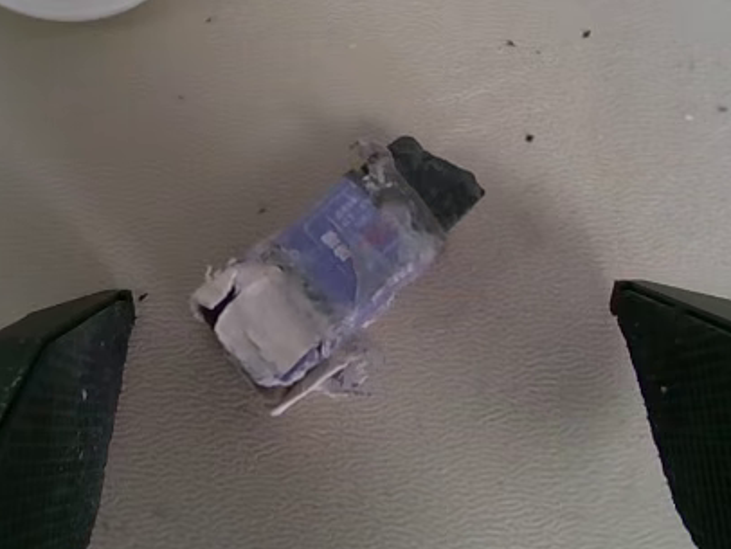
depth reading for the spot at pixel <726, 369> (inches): 3.1
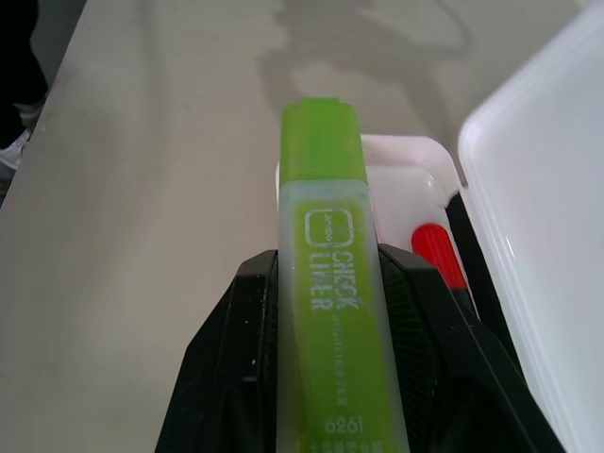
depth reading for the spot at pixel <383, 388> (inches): 2.8
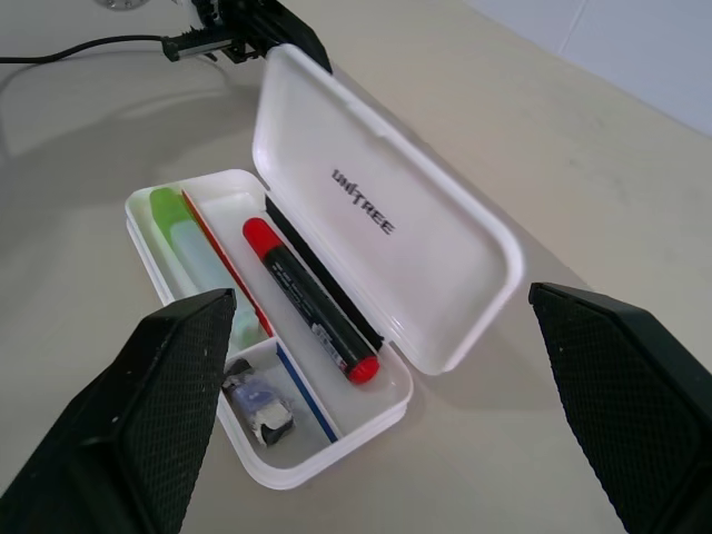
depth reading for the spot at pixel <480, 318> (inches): 7.1
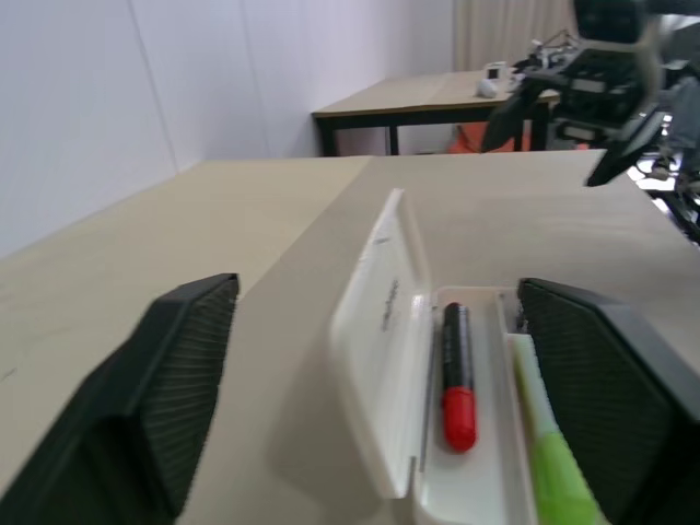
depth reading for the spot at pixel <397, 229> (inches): 10.3
